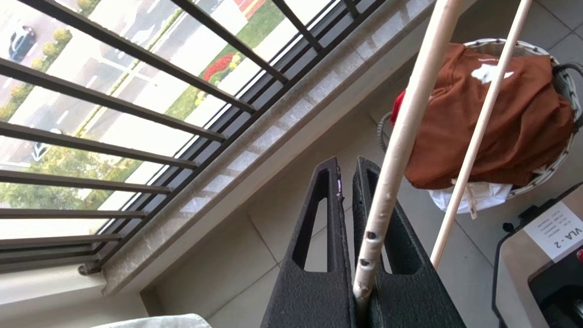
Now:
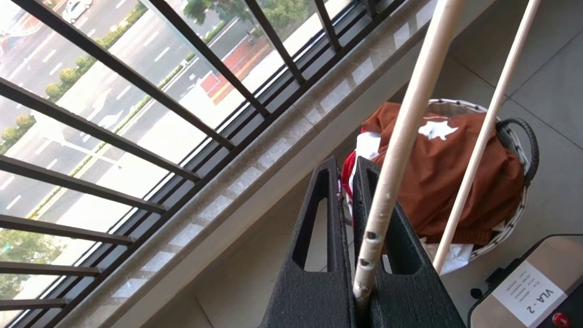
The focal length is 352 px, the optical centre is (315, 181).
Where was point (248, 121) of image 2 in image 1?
[301, 54]
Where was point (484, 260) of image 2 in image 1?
[521, 198]
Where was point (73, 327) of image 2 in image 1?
[151, 234]
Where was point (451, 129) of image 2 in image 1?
[505, 74]
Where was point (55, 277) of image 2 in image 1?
[132, 193]
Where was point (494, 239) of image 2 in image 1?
[533, 181]
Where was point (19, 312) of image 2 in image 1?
[106, 220]
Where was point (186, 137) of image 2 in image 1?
[244, 71]
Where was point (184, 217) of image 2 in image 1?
[240, 145]
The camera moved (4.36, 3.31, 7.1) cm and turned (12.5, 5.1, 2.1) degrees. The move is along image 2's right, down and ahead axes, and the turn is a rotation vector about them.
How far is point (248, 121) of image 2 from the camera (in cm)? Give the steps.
In image 1: (301, 54)
Lens distortion: small
With the camera's turn undone = (301, 54) rotated by (-12.5, -5.1, -2.1) degrees = (268, 136)
Parallax in x = 268 − 248 = 20 px
Pixels from centre = 268 − 315 = -47 px
Depth = (focal length × move right − pixels from centre × move ahead) / parallax = (352 × 4.36 − (-47) × 7.1) / 20 = (1534.72 − (-333.7)) / 20 = 1868.42 / 20 = 93.4 cm
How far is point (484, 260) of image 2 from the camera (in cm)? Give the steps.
In image 1: (521, 198)
Lens distortion: small
With the camera's turn undone = (521, 198) rotated by (-12.5, -5.1, -2.1) degrees = (488, 267)
Parallax in y = 267 − 260 = 7 px, too small to triangulate
Depth ≈ 96.8 cm
